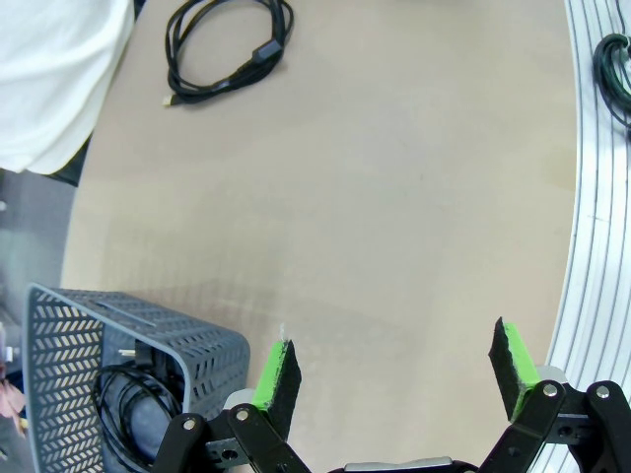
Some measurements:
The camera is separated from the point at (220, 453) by 8.7 centimetres.
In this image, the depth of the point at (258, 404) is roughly 9.7 centimetres.
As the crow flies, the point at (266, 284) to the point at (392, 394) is 16.3 centimetres.
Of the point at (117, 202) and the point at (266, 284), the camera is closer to the point at (266, 284).
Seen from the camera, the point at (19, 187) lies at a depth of 176.8 centimetres.
